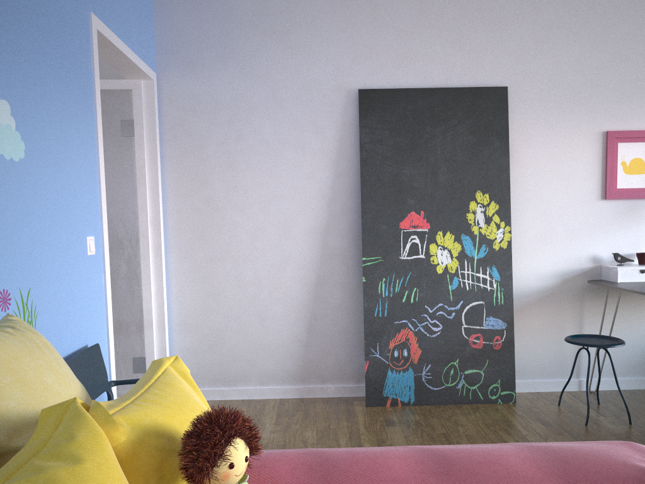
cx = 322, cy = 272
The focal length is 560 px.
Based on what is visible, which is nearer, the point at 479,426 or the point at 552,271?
the point at 479,426

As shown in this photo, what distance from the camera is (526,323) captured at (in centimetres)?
373

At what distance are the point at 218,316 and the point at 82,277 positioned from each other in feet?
4.61

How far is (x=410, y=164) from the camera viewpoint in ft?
11.7

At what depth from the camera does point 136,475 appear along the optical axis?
3.68 ft

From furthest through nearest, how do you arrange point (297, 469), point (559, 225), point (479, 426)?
point (559, 225) → point (479, 426) → point (297, 469)

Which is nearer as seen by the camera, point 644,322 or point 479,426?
point 479,426

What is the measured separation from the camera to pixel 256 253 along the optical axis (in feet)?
12.0

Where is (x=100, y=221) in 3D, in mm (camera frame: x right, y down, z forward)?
(-1023, -236, 2571)

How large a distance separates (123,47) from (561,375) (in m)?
3.36

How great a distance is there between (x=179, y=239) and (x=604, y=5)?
3121 millimetres

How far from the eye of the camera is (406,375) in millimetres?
3538

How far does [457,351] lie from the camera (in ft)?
11.6

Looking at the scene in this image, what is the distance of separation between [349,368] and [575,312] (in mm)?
1556

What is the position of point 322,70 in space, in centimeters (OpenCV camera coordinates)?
(0, -129, 357)

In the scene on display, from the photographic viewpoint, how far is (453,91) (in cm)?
356

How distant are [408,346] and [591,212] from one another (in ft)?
4.97

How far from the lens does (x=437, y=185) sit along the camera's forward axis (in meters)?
3.56

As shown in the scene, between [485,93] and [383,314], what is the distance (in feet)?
5.10

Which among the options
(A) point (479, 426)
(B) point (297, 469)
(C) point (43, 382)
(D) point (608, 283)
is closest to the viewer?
(C) point (43, 382)

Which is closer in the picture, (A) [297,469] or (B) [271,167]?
(A) [297,469]

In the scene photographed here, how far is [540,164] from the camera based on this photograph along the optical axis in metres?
3.65

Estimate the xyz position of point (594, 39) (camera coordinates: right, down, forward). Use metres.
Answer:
(1.75, -1.50, 3.58)
